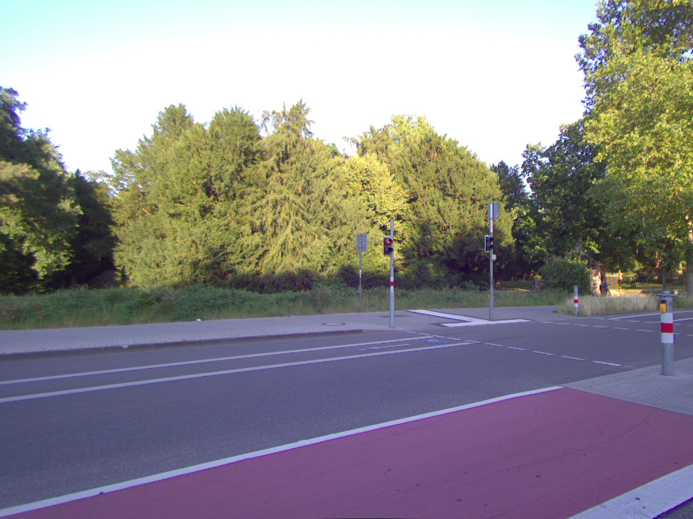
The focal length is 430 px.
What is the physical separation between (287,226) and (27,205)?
19.7 m

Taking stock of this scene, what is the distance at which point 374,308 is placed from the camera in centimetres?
1870

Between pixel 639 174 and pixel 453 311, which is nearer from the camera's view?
pixel 453 311

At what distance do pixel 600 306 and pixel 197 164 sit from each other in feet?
91.1

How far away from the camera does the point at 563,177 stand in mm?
48524

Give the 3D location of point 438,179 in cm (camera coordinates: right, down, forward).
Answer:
(935, -774, 4260)

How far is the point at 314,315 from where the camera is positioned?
15.8 meters

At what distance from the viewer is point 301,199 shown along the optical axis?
36.0m

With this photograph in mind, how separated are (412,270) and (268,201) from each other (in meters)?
13.7

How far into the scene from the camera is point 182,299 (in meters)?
15.9

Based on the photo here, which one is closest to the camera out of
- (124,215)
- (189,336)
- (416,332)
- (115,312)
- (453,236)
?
(189,336)

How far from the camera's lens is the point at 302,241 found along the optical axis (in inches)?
1401

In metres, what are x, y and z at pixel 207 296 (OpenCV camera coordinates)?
(-5.21, 1.35, 16.37)

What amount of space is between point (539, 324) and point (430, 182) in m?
30.1

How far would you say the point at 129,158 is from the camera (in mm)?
42791

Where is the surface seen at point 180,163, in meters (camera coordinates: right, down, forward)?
(-12.30, -6.89, 32.70)

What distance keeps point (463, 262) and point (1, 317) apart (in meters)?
38.4

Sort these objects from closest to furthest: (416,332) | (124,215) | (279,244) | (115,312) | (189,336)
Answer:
1. (189,336)
2. (416,332)
3. (115,312)
4. (279,244)
5. (124,215)

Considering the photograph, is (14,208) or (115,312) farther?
(14,208)

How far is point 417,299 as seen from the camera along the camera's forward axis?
20.8m

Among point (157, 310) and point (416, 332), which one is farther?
point (157, 310)

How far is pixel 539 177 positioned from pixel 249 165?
103 ft

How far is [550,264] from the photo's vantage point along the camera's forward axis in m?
34.8
